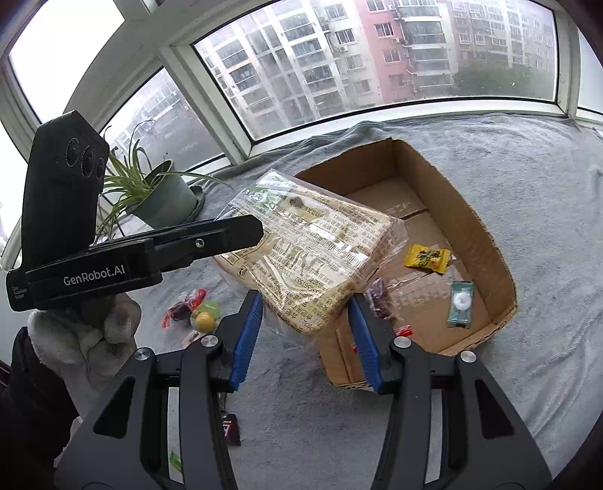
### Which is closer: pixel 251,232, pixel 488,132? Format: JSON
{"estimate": "pixel 251,232"}

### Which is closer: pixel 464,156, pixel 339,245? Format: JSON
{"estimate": "pixel 339,245"}

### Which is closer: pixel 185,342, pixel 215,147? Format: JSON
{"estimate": "pixel 185,342"}

